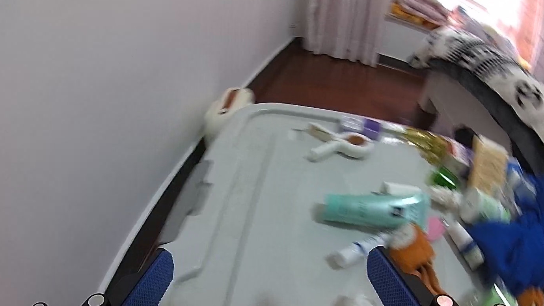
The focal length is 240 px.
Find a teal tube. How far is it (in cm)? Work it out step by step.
Position in the image: (372, 208)
Opposite edges: (371, 192), (373, 229)
Apparent size = √((373 - 371)² + (229 - 192)²) = 37 px
Physical size ≈ 3.8 cm
Depth = focal length · physical size / apparent size = 240 · 3.8 / 37 = 24.6 cm
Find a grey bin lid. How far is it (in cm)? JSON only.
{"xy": [254, 212], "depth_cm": 25.4}
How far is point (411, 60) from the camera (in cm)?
106.8
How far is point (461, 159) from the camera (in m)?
0.288
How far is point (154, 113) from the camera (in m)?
0.506
